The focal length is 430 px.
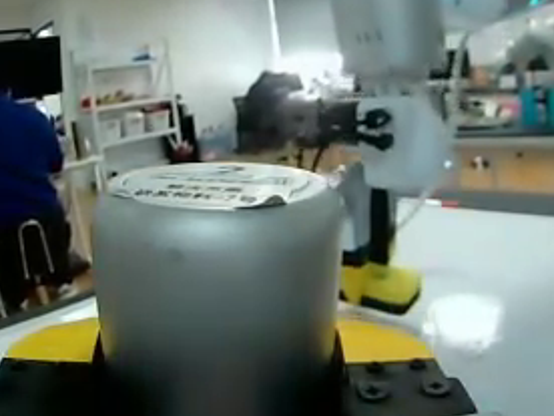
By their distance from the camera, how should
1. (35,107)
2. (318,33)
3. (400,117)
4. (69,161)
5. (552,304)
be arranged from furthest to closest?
(318,33) → (69,161) → (35,107) → (552,304) → (400,117)

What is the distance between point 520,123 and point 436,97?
4.830ft

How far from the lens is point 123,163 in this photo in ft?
16.050

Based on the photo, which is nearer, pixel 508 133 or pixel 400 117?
pixel 400 117

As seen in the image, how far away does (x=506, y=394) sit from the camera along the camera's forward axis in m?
0.293

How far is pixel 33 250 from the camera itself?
1526 millimetres

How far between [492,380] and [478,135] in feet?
4.536

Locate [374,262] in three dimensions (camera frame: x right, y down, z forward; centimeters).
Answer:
(10.0, 5.7, 43.0)

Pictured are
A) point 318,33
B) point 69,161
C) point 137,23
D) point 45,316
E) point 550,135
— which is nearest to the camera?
point 45,316

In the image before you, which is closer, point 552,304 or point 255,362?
point 255,362

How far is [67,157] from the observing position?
6.801 ft

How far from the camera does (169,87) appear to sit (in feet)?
16.939

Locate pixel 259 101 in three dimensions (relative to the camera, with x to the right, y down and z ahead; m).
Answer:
(-0.228, -1.478, 5.800)

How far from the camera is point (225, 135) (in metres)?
5.867

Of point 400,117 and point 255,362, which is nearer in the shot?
point 255,362

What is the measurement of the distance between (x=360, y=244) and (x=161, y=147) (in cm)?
510.2

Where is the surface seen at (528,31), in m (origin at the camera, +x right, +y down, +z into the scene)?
(1.031, -0.645, 1.375)

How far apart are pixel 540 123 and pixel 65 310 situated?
64.79 inches

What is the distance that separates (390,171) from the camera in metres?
0.334

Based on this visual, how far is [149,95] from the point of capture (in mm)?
5051

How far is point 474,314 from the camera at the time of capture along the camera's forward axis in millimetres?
418

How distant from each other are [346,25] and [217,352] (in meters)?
0.310

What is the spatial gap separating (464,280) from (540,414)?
244 mm
